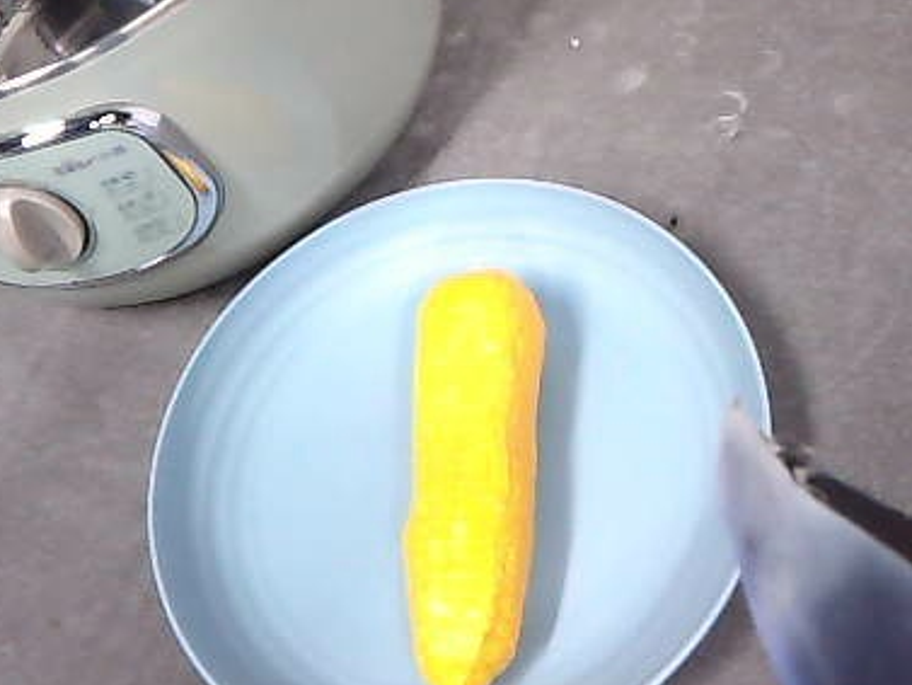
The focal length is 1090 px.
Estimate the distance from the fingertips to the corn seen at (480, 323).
209 millimeters
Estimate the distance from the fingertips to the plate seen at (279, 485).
248 millimeters
